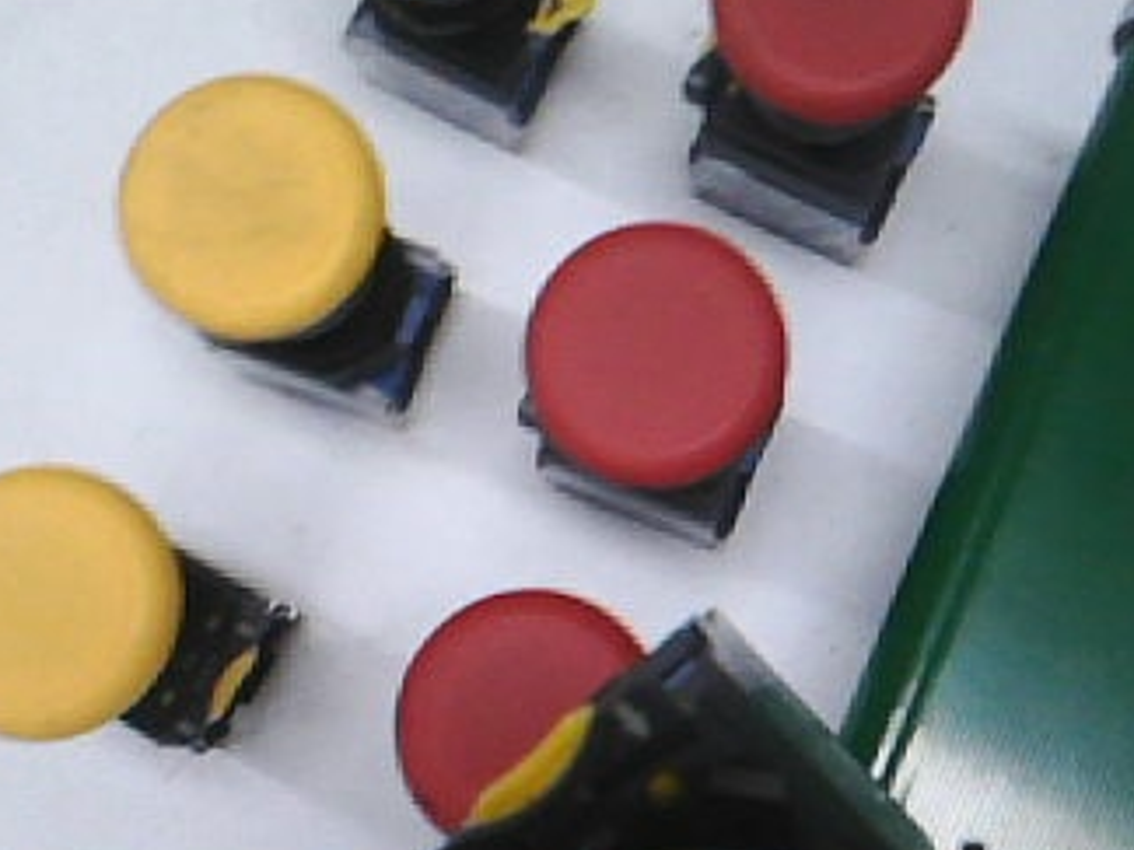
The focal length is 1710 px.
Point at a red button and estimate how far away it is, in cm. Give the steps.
Location: (656, 337)
Edges: (656, 225), (656, 487)
Span in pixels = 487 - 225 = 262 px
Real span ≈ 3.8 cm
Depth = focal length * real span / span in pixels = 1710 * 3.8 / 262 = 24.8 cm
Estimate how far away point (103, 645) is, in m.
0.240
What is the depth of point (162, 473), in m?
0.319
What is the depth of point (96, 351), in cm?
32.2
